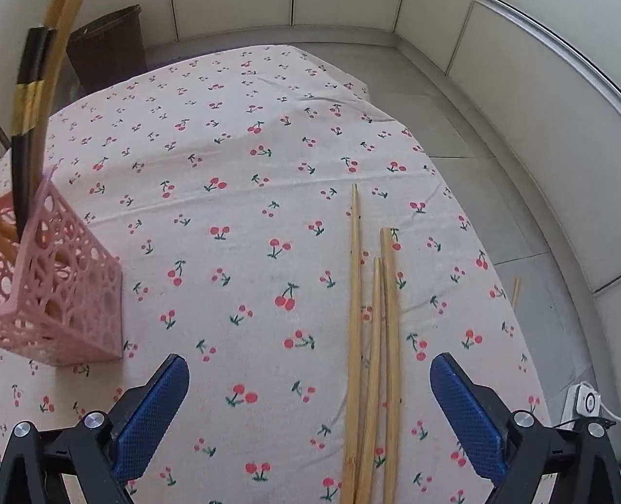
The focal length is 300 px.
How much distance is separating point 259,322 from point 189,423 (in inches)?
2.96

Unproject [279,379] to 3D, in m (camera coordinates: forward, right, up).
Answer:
(0.158, -0.017, -0.072)

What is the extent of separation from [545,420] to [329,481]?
0.168 m

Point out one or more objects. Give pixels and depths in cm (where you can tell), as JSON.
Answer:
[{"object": "pink lattice holder", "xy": [45, 297]}, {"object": "cherry-print tablecloth", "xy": [234, 200], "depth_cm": 21.8}]

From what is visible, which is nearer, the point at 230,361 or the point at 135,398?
the point at 135,398

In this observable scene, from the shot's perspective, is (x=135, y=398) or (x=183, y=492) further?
(x=183, y=492)

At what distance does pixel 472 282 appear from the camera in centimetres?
19.8

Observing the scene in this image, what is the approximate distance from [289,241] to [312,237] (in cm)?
1.7

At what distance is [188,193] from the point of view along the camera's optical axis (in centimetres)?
21.8

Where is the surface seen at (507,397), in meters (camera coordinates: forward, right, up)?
(0.155, 0.136, -0.097)

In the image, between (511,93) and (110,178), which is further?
(511,93)

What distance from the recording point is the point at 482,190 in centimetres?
62.3

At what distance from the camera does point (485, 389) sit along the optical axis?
0.076 metres

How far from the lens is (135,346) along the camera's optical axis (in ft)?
0.525

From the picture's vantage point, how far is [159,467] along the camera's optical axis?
0.124m

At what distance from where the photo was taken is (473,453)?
0.063 metres

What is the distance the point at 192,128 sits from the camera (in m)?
0.249

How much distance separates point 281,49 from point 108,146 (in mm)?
263
